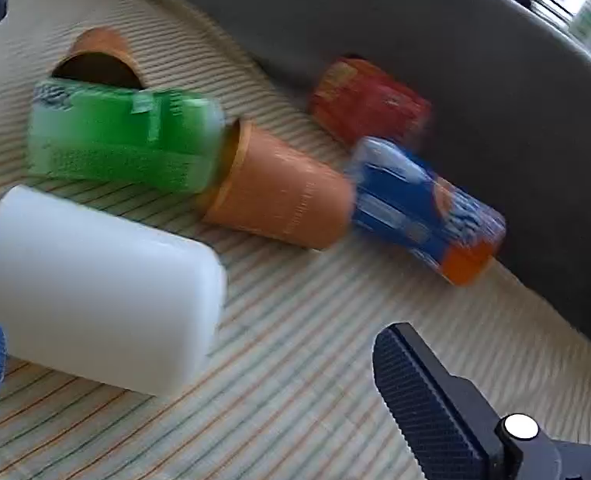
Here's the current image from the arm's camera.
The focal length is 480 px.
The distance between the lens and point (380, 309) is 30.9 centimetres.
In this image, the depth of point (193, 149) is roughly 26.6 centimetres.
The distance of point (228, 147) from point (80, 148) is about 8.5 centimetres.
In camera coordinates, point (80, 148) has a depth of 24.1 centimetres.
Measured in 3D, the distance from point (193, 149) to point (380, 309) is 15.6 centimetres.
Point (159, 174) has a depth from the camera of 27.0 centimetres.
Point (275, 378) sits 24.1 centimetres from the camera.
